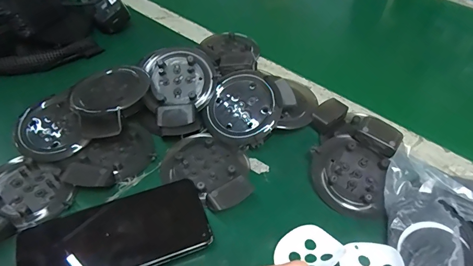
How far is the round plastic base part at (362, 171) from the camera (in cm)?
34.4
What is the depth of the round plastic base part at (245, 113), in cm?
38.3
